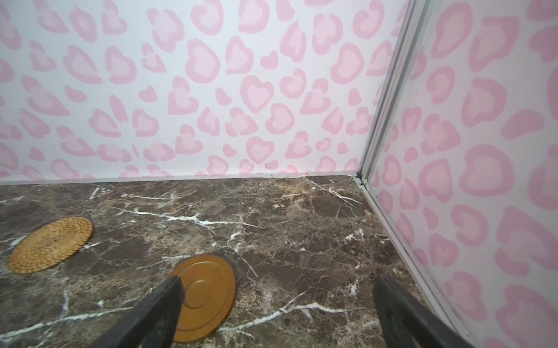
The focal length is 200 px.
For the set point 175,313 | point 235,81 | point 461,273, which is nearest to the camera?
point 175,313

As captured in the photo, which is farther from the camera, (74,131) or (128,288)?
(74,131)

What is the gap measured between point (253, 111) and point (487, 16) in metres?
0.396

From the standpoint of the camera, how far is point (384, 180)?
0.502 m

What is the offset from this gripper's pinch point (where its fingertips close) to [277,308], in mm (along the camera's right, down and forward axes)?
(2, 128, 183)

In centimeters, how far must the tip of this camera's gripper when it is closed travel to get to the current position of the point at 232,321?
22.6

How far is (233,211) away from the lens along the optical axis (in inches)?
16.36

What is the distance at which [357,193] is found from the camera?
467mm

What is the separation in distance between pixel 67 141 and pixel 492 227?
0.825 meters

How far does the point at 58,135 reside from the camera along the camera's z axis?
0.448 m

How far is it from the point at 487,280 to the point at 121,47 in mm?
706

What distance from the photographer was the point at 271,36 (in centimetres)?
37.8

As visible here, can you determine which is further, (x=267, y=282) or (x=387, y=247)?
(x=387, y=247)

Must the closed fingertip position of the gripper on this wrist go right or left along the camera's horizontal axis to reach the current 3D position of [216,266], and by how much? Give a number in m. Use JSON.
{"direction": "left", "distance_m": 0.095}

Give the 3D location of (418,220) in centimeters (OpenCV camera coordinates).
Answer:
(28.7, 8.9, 39.8)

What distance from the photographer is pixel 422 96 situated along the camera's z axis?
381 mm

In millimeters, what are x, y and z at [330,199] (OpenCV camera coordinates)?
(121, 55, 452)

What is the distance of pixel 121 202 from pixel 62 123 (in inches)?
8.46

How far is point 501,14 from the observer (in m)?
0.255

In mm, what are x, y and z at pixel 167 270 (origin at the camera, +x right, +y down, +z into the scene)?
(-176, 146, 315)

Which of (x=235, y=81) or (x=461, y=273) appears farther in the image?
(x=235, y=81)

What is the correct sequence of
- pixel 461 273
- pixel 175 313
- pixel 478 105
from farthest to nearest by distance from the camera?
pixel 461 273
pixel 478 105
pixel 175 313

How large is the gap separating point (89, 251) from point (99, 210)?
102 mm

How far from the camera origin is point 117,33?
35.9 cm

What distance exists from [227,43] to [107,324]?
0.458 m

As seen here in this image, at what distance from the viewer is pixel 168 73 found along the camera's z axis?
399 millimetres

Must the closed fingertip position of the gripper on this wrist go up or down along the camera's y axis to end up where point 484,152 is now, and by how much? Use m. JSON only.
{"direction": "up", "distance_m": 0.079}
